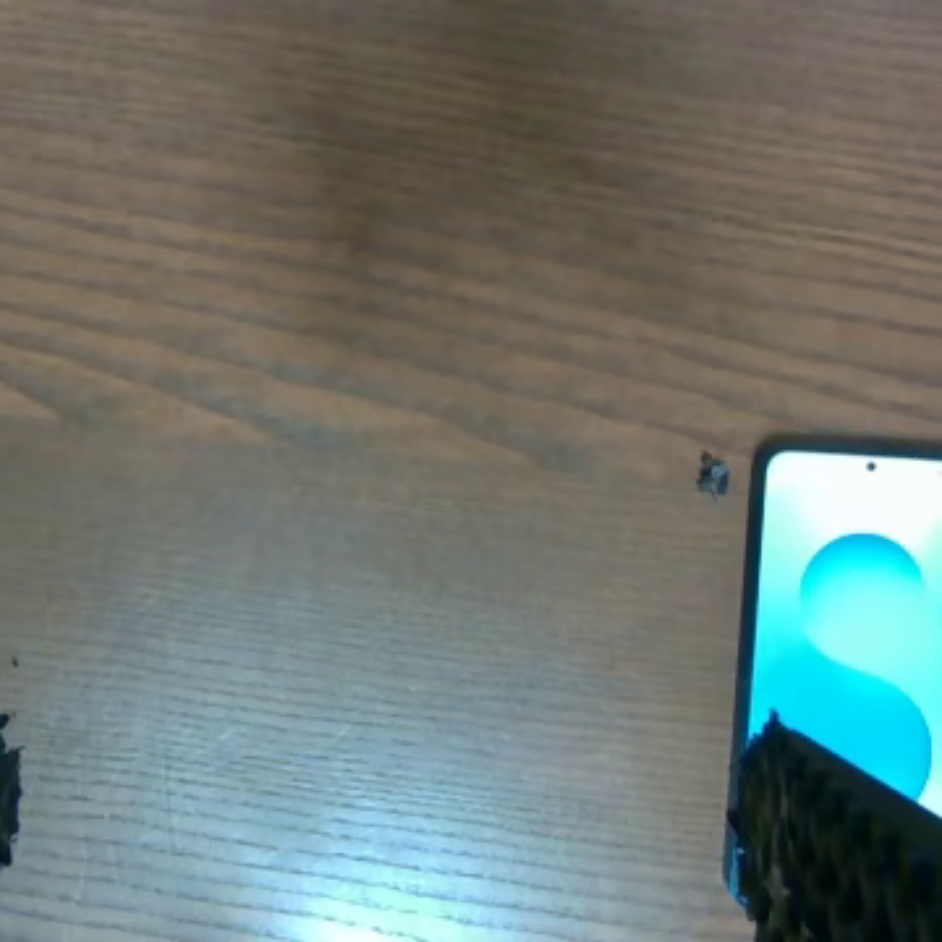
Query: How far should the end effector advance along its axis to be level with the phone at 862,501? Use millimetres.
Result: 180 millimetres.
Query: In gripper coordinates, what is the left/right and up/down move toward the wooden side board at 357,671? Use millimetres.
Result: Left by 8 millimetres; down by 115 millimetres.
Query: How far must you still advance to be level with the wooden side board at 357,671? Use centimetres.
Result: 15.9 centimetres.
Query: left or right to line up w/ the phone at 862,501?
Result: Right.
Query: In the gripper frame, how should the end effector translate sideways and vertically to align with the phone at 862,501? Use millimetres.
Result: Right by 161 millimetres; down by 61 millimetres.
